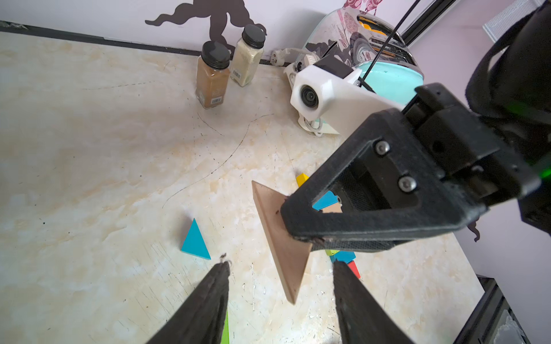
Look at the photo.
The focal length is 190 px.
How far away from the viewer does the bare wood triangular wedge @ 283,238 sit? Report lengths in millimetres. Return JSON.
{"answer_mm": 91}

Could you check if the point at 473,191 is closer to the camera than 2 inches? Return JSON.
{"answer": false}

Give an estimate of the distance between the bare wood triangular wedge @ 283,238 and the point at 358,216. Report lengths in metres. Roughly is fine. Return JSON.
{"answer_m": 0.04}

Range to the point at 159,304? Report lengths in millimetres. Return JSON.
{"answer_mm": 238}

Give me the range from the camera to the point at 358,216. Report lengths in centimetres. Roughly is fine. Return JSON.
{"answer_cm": 9}

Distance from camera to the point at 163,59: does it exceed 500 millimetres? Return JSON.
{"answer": false}

